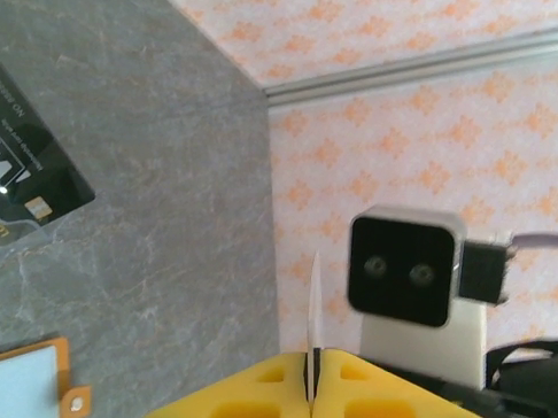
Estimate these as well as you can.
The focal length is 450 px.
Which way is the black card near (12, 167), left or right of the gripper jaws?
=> left
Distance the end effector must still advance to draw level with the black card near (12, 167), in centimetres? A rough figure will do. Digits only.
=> 13
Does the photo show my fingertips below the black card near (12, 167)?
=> yes
